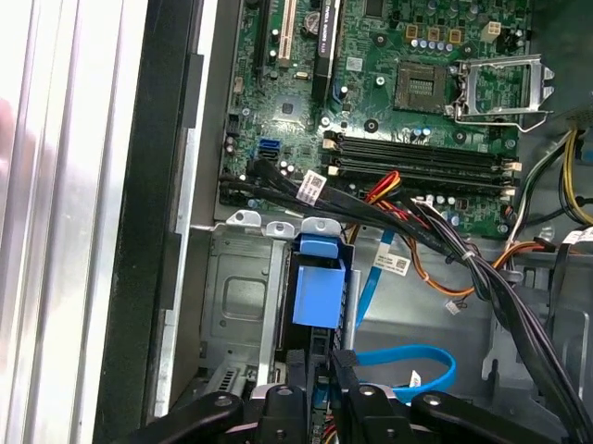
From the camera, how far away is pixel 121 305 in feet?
0.478

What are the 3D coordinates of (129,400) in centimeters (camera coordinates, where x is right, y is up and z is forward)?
(-6.6, -6.9, 14.5)

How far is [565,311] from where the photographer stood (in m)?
0.236

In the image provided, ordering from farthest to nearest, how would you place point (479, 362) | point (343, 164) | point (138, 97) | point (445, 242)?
point (479, 362)
point (343, 164)
point (445, 242)
point (138, 97)

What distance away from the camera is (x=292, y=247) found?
0.559 feet

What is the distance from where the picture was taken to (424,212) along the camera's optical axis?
0.267m

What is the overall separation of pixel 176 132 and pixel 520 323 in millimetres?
211

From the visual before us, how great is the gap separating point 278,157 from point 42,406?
300mm

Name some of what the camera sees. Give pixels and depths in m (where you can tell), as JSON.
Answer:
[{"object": "light-blue cable", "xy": [410, 351]}, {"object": "motherboard", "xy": [417, 83], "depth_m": 0.310}]

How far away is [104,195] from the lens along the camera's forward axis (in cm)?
32.5

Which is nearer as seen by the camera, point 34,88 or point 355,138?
point 355,138

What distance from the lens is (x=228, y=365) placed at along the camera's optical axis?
1.006 ft

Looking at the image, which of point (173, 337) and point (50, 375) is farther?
point (50, 375)

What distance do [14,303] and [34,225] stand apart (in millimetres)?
72

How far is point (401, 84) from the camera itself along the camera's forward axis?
30.9 cm

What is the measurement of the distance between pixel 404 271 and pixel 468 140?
0.134 metres

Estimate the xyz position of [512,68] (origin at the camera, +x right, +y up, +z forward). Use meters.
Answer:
(0.186, 0.134, 0.309)

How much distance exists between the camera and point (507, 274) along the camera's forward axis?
278 mm
